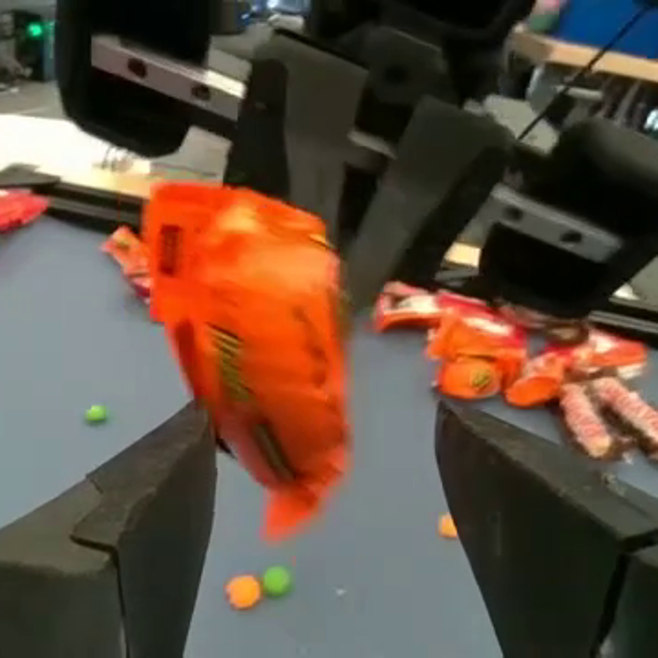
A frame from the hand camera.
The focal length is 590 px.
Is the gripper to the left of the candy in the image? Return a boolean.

false

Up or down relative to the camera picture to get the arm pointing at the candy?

up

